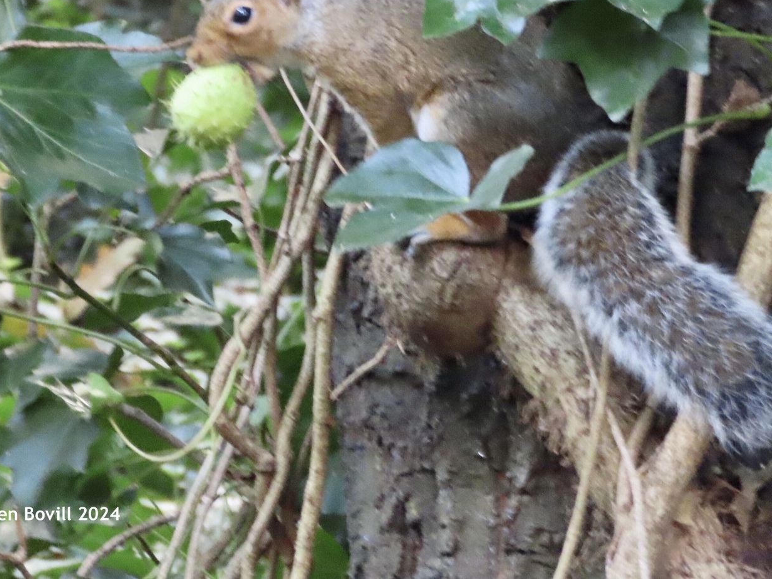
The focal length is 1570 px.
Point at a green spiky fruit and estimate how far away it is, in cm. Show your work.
Location: (213, 105)
Opposite edges: (180, 135), (248, 75)
Apparent size = sqrt((248 - 180)^2 + (135 - 75)^2) = 91 px
True size ≈ 4.7 cm
Distance from the camera = focal length * true size / apparent size = 1570 * 4.7 / 91 = 81.1 cm
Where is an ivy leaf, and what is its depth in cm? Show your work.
Location: (415, 190)
Opposite edges: (329, 204), (532, 154)
Apparent size = sqrt((532 - 329)^2 + (204 - 154)^2) = 209 px
True size ≈ 9.7 cm
Distance from the camera = focal length * true size / apparent size = 1570 * 9.7 / 209 = 72.9 cm
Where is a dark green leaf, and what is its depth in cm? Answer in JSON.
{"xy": [56, 115], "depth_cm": 81.9}
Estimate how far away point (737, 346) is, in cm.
72.8
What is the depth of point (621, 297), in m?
0.771
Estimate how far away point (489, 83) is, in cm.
93.0
